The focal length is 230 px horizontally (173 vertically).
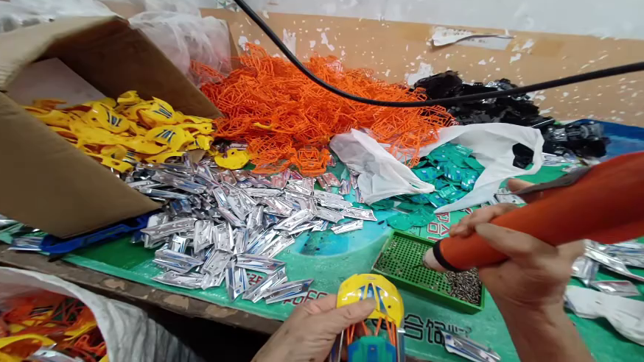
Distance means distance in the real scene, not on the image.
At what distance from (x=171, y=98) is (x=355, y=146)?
399mm

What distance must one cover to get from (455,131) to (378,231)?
0.330 m

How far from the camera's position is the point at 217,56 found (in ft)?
2.085

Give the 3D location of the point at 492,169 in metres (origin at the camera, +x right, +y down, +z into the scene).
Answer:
(0.333, -0.029, 0.411)

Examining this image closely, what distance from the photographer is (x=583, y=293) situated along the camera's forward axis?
0.259m

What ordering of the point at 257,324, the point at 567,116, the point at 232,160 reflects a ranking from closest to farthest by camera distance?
the point at 257,324, the point at 232,160, the point at 567,116

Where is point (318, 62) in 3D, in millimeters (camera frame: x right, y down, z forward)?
(-3, -471, 714)

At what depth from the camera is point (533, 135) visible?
1.279 ft

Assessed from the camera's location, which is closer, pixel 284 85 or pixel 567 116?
pixel 284 85

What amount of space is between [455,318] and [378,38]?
2.996ft

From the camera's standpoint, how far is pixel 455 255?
0.199m

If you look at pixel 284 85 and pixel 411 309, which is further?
pixel 284 85

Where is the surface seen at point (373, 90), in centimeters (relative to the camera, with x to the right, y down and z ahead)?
(12.9, -29.2, 55.8)

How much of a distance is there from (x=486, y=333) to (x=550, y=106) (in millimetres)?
893

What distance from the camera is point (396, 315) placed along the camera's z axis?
0.215 meters

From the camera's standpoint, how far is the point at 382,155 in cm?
41.8

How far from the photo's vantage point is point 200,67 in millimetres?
614

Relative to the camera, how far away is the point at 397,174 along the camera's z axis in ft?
1.282

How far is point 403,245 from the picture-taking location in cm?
33.4

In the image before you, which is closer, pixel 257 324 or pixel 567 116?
pixel 257 324

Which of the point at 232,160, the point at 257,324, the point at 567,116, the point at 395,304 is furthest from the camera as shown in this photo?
the point at 567,116

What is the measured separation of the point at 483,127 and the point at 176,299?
2.044 ft

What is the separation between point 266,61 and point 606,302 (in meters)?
0.905
